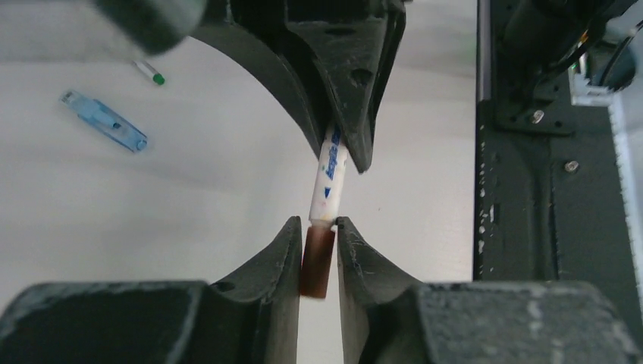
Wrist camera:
The horizontal direction the reddish-brown cap near (317, 262) must move in the image to reach the light blue cap near (105, 121) is left.
the depth move for the light blue cap near (105, 121) to reach the reddish-brown cap near (317, 262), relative to the camera, is closer
If the robot picked up the light blue cap near (105, 121), it would carry it to the white marker pen near (330, 171) by moving it to the right in the frame.
Looking at the image, the light blue cap near (105, 121) is positioned relative to the reddish-brown cap near (317, 262) in this vertical direction: up.
In image terms, the vertical direction the reddish-brown cap near (317, 262) must move to reach the white marker pen near (330, 171) is up.
